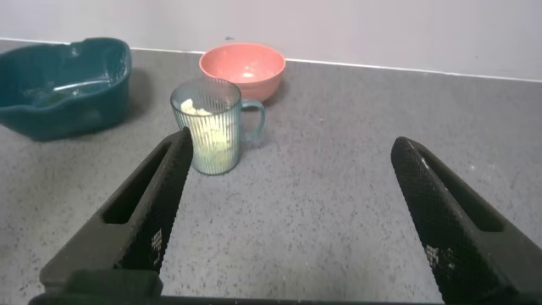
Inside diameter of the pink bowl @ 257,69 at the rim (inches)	5
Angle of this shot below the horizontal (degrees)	44
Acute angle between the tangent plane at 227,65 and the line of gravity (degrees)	28
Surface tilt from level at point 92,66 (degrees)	77
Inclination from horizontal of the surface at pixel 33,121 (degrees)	70
